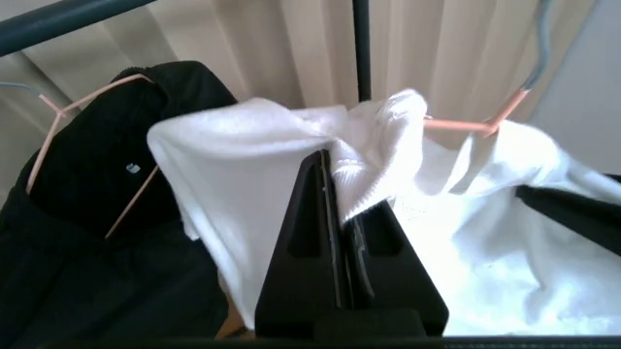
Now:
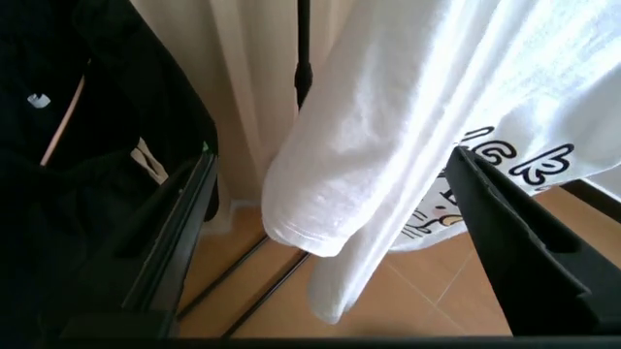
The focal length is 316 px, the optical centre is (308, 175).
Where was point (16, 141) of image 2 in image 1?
[108, 200]
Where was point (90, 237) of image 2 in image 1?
[135, 280]
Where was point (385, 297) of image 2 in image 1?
out of view
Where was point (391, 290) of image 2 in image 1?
out of view
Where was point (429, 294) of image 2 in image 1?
out of view
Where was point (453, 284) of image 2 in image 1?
out of view
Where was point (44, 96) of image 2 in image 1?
[136, 165]
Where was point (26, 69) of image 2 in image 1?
[127, 149]
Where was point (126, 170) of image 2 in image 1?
[175, 230]
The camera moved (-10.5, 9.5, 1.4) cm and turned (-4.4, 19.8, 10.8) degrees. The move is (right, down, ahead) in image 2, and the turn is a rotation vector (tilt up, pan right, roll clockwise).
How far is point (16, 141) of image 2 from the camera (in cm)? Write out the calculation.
Same point in image 1: (108, 200)
Lens distortion: small
Corrected for the turn = (108, 200) rotated by (4.4, -19.8, -10.8) degrees = (-83, 243)
Shift in y = 243 - 141 = 102 px
Pixels from centre = 243 - 175 = 68 px
Depth = (focal length * move down - pixels from centre * move ahead) / shift = (316 * 9.5 - 68 * 1.4) / 102 = (3002 - 95.2) / 102 = 2906.8 / 102 = 28.5 cm
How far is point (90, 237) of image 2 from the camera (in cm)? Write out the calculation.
Same point in image 1: (135, 280)
Lens distortion: small
Corrected for the turn = (135, 280) rotated by (4.4, -19.8, -10.8) degrees = (-8, 331)
Shift in x = -8 - 90 = -98 px
Pixels from centre = -8 - 308 = -316 px
Depth = (focal length * move right - pixels from centre * move ahead) / shift = (316 * (-10.5) - (-316) * 1.4) / (-98) = (-3318 - (-442.4)) / (-98) = -2875.6 / (-98) = 29.3 cm
